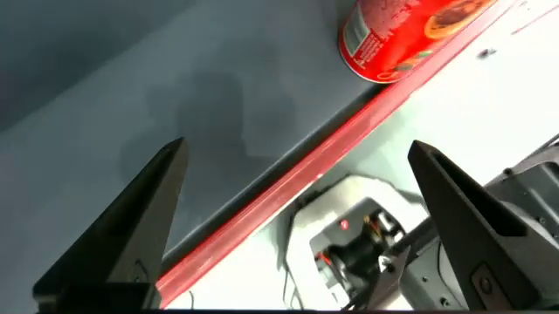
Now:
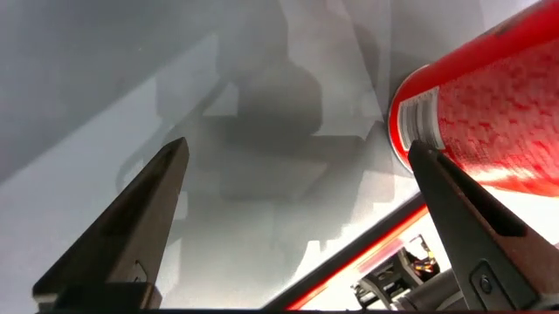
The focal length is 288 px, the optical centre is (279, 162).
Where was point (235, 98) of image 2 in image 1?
[254, 21]
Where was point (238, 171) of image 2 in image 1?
[260, 69]
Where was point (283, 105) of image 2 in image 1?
[288, 26]
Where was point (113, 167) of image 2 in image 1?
[168, 69]
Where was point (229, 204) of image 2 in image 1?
[254, 92]
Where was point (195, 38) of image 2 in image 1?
out of view
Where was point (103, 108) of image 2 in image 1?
[159, 29]
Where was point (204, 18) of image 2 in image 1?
out of view
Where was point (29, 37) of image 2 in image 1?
out of view
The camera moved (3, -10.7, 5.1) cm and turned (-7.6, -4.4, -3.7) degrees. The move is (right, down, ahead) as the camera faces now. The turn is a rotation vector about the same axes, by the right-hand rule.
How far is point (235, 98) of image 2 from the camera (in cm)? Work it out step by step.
Match in image 1: (254, 21)
Lens distortion: small
With the camera's turn undone = (254, 21) rotated by (7.6, 4.4, 3.7) degrees = (286, -30)
Disparity in y = -30 - 98 = -128 px
Pixels from centre = -30 - 162 = -192 px
Depth = (focal length * move down - pixels from centre * move ahead) / disparity = (288 * (-10.7) - (-192) * 5.1) / (-128) = (-3081.6 - (-979.2)) / (-128) = -2102.4 / (-128) = 16.4 cm
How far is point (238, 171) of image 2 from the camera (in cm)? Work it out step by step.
Match in image 1: (260, 69)
Lens distortion: small
With the camera's turn undone = (260, 69) rotated by (7.6, 4.4, 3.7) degrees = (289, 24)
Disparity in y = 24 - 171 = -147 px
Pixels from centre = 24 - 162 = -138 px
Depth = (focal length * move down - pixels from centre * move ahead) / disparity = (288 * (-10.7) - (-138) * 5.1) / (-147) = (-3081.6 - (-703.8)) / (-147) = -2377.8 / (-147) = 16.2 cm
